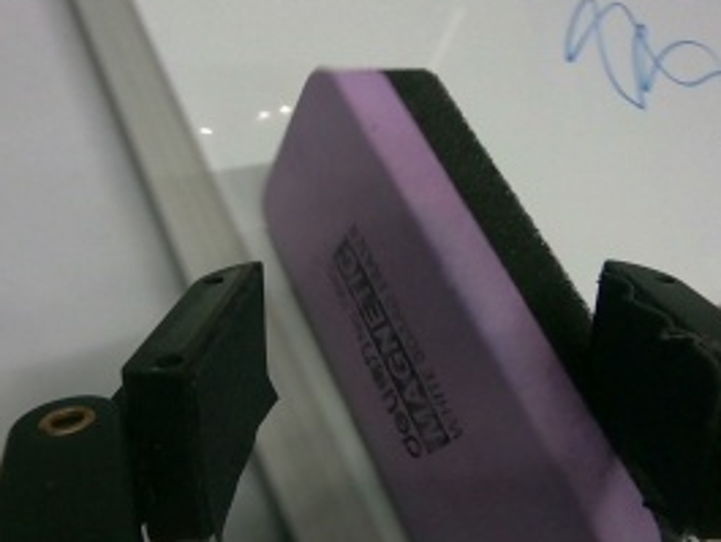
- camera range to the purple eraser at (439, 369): 9.9 cm.
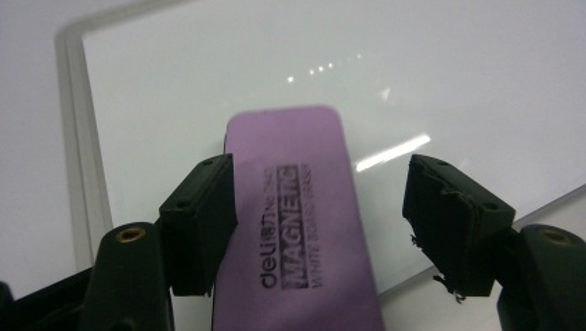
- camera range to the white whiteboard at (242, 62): 19.2 cm.
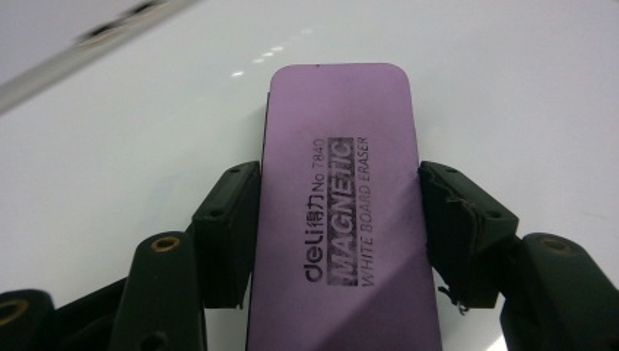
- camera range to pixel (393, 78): 10.1 cm.
